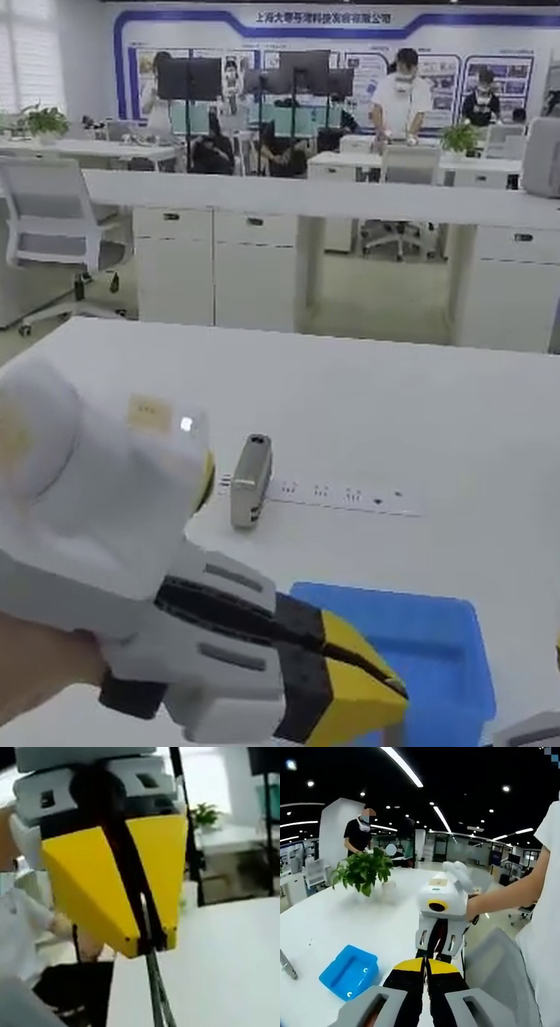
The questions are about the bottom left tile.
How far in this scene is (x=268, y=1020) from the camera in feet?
1.040

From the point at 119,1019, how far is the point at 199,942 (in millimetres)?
250

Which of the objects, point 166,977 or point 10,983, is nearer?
point 10,983

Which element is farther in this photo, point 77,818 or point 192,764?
point 192,764

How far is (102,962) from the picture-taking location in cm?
92.6

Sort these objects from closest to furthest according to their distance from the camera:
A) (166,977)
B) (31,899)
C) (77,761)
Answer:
(77,761) → (166,977) → (31,899)

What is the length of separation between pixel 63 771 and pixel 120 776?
3.2 cm

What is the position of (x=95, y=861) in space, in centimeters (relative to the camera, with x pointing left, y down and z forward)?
(1.6, -1.0, 10.9)

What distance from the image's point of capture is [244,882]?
2.684 m

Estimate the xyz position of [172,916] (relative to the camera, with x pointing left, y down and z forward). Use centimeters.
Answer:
(-1.0, 0.9, 9.4)

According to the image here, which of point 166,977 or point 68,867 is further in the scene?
point 166,977

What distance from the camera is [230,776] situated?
4.315 metres

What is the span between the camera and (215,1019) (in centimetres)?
34.5

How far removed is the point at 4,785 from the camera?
4268 mm

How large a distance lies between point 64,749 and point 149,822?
0.070 metres

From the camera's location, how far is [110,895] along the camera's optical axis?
99 millimetres

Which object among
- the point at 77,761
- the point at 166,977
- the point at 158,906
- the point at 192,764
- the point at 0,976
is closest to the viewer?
the point at 158,906

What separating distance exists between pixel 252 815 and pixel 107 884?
4811 mm

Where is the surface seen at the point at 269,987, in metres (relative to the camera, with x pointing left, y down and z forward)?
(-0.190, 0.141, 0.383)

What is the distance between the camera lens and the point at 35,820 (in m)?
0.121

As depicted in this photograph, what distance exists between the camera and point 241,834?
2.622 m

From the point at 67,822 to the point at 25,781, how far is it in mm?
51

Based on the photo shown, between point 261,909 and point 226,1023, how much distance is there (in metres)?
0.424
